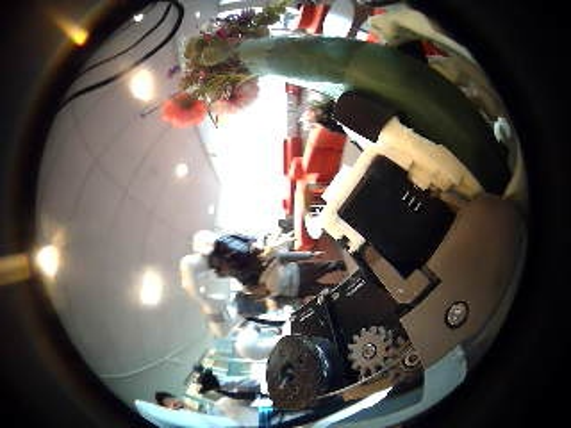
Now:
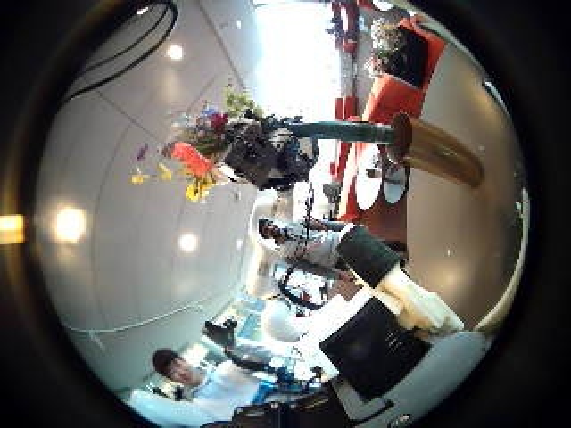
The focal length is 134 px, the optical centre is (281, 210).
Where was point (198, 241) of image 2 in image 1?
[160, 291]
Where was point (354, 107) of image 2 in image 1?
[298, 148]
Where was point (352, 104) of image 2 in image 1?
[297, 145]
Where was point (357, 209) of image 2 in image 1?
[311, 239]
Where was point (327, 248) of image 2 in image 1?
[287, 281]
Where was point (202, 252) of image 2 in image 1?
[165, 303]
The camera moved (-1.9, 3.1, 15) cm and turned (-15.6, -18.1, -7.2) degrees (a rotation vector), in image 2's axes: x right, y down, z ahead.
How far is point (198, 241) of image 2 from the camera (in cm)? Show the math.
In image 1: (160, 291)
Lens distortion: too large to triangulate
Estimated depth ≈ 212.4 cm
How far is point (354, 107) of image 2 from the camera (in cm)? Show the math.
In image 1: (298, 148)
Lens distortion: too large to triangulate
Estimated depth ≈ 289.2 cm
